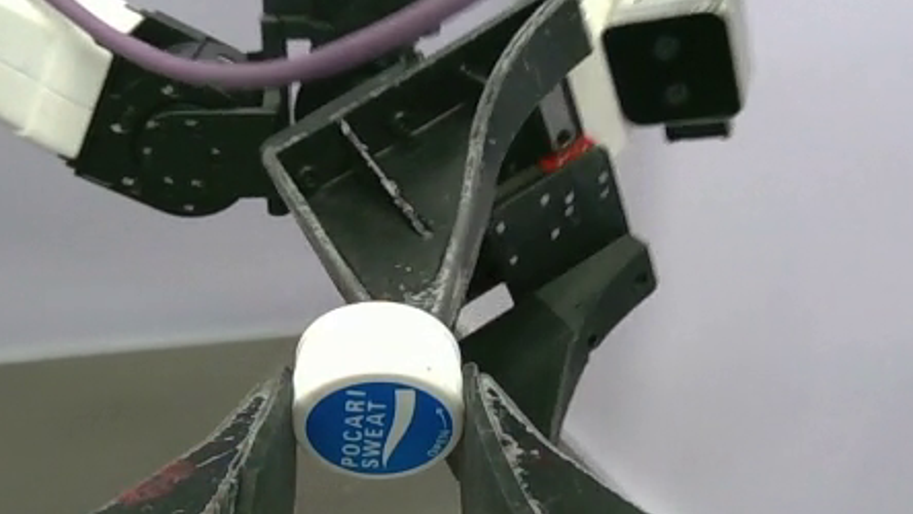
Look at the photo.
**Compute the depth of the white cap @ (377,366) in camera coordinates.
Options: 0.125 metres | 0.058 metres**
0.125 metres

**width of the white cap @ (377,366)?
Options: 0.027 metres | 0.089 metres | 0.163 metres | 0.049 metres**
0.027 metres

